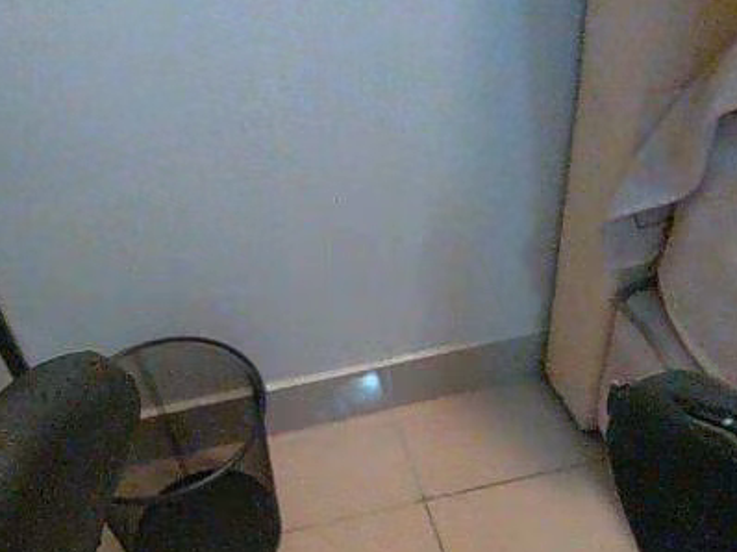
From the viewpoint of this photo, the surface at [245, 49] is 0.80 m away.
Seen from the camera, the surface at [386, 386] lies at a depth of 1.13 m.
Along the camera's viewing axis, the surface at [128, 47] is 0.77 m out.
The surface at [139, 49] appears at a camera distance of 0.77 m.
The camera is separated from the surface at [293, 62] by 0.82 m.
The image puts the surface at [176, 447] at a depth of 1.01 m.
